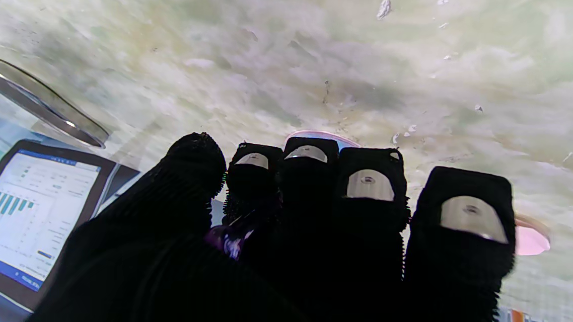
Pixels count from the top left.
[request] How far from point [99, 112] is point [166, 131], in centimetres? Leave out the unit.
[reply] 11.2
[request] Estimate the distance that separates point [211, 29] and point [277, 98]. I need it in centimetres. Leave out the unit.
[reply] 6.1
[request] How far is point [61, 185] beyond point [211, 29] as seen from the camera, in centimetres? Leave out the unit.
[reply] 59.8
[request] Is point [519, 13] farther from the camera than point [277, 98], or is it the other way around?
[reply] point [277, 98]
